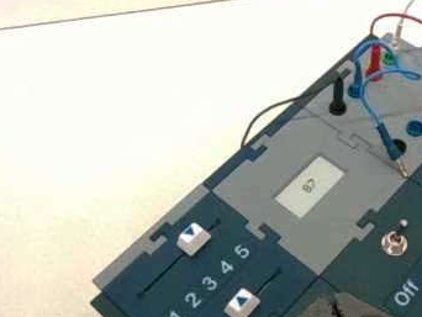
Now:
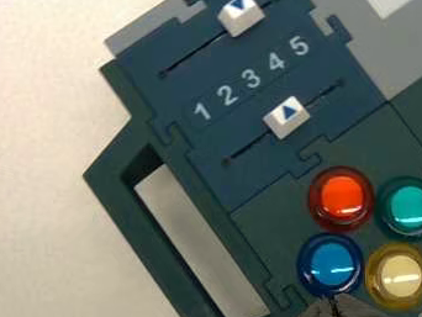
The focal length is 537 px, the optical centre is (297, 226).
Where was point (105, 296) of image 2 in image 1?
out of view
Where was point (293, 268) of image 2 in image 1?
out of view
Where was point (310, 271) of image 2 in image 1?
out of view
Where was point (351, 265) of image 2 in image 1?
out of view
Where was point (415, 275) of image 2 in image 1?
out of view
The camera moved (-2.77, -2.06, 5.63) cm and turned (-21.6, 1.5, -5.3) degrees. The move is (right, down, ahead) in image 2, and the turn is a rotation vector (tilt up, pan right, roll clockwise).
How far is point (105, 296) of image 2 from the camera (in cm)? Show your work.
Match in image 1: out of view, so can't triangulate
Depth by eye ≈ 35.0 cm
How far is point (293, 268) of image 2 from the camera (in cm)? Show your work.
Match in image 1: out of view, so can't triangulate
Depth by eye ≈ 26.1 cm
